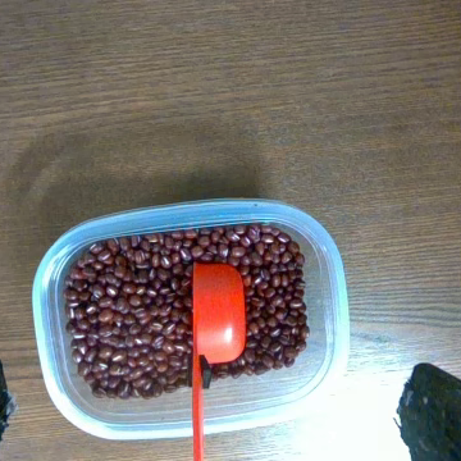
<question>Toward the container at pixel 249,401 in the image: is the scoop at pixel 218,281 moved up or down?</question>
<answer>down</answer>
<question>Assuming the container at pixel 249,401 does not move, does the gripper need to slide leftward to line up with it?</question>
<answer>no</answer>
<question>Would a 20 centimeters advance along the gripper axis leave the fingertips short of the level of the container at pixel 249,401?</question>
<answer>no</answer>
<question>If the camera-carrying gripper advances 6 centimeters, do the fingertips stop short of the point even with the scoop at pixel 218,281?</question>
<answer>yes</answer>
